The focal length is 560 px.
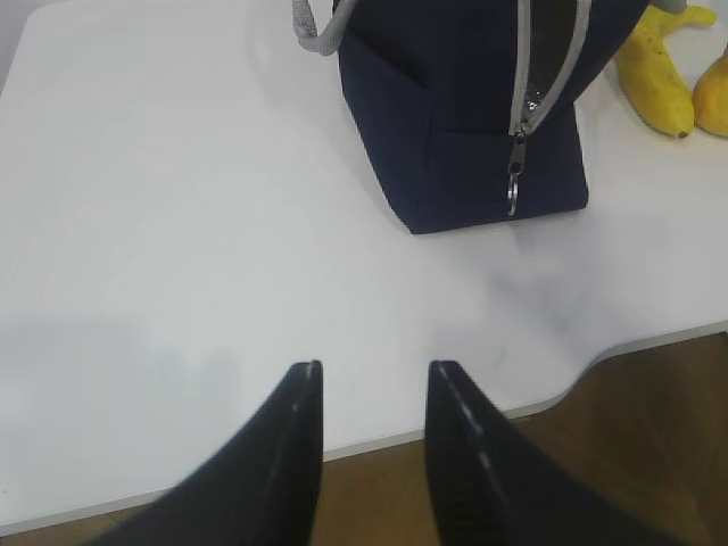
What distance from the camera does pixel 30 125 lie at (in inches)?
21.12

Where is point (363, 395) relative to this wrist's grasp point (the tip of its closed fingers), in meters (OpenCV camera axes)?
(-0.002, 0.057, 0.235)

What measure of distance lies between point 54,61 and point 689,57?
650mm

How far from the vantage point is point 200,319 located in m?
0.395

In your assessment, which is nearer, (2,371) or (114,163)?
(2,371)

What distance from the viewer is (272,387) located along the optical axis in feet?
1.185

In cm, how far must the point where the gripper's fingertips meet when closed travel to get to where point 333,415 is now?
23.9

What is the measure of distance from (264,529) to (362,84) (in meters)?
0.388

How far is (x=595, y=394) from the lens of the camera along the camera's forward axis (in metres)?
1.184

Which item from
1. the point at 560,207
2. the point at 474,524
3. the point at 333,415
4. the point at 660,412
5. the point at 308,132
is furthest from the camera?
the point at 660,412

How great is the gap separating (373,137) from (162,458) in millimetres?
268

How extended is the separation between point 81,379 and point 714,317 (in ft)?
1.385

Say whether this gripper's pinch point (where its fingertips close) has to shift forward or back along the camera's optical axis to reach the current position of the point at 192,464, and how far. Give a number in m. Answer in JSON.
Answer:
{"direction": "forward", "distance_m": 0.213}

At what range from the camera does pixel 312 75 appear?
1.859 feet

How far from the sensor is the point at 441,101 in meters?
0.338

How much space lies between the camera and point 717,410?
1.154 m

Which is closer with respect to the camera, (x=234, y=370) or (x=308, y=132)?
(x=234, y=370)

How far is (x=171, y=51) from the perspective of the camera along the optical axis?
60.3 centimetres

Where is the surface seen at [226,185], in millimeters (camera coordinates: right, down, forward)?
(-116, -58, 474)

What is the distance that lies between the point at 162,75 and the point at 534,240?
0.407 metres

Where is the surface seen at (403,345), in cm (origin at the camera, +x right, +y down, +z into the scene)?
(2.7, 6.1, 37.5)

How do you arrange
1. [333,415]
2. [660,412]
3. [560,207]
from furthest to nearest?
[660,412], [560,207], [333,415]

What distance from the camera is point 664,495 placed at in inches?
41.69

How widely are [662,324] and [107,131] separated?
491mm

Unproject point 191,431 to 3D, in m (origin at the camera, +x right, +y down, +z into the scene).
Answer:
(-0.106, 0.108, 0.345)

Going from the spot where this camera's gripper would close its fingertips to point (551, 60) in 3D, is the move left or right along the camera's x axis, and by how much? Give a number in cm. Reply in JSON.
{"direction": "right", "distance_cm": 10.2}

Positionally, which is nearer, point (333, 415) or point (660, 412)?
point (333, 415)
